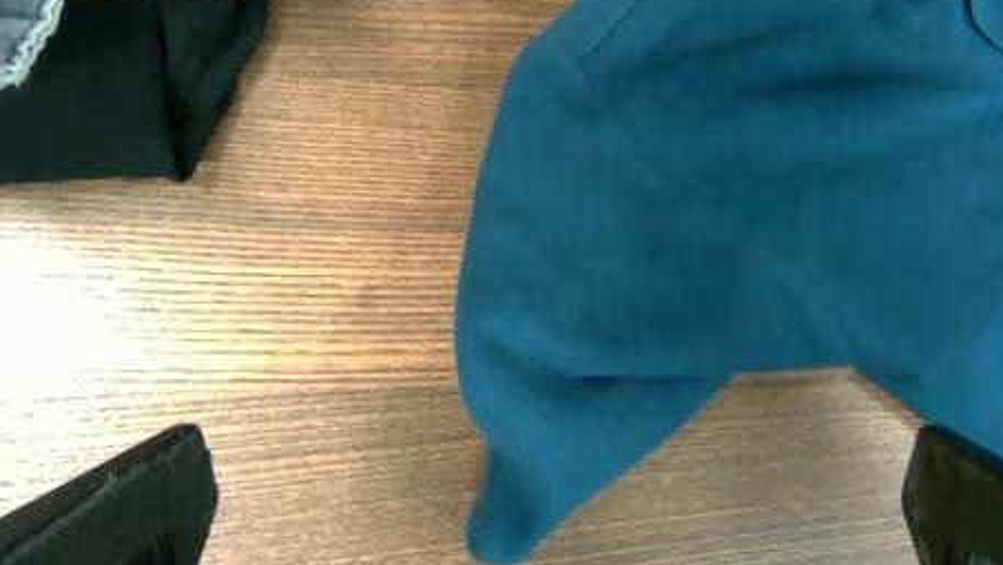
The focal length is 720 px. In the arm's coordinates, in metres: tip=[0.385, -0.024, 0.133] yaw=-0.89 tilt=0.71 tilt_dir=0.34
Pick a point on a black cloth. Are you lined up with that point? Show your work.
Black cloth: pixel (118, 105)
Spot straight below the gripper: (438, 398)
Gap right in the picture ~ -0.094 m
Gap up in the picture ~ 0.079 m
Picture right, in the arm's axes = (cos(yaw), sin(yaw)) = (cos(-0.89), sin(-0.89)) = (0.629, -0.777)
Picture up, in the arm's axes = (-sin(yaw), cos(yaw)) = (0.777, 0.629)
Move = gap right * picture right + gap up * picture up = -0.094 * (0.629, -0.777) + 0.079 * (0.777, 0.629) = (0.002, 0.123) m
New position = tip + move = (0.385, -0.024) + (0.002, 0.123) = (0.387, 0.099) m
Length of the move = sqrt(0.002**2 + 0.123**2) = 0.123 m
Lined up (within 0.02 m)? 0.123 >= 0.02, so no
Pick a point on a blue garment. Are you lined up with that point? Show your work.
Blue garment: pixel (882, 138)
Spot straight below the gripper: (438, 398)
Gap right in the picture ~ 0.158 m
Gap up in the picture ~ 0.095 m
Picture right, in the arm's axes = (cos(yaw), sin(yaw)) = (cos(-0.89), sin(-0.89)) = (0.629, -0.777)
Picture up, in the arm's axes = (-sin(yaw), cos(yaw)) = (0.777, 0.629)
Move = gap right * picture right + gap up * picture up = 0.158 * (0.629, -0.777) + 0.095 * (0.777, 0.629) = (0.173, -0.063) m
New position = tip + move = (0.385, -0.024) + (0.173, -0.063) = (0.558, -0.087) m
Length of the move = sqrt(0.173**2 + (-0.063)**2) = 0.184 m
Lined up (within 0.02 m)? 0.184 >= 0.02, so no
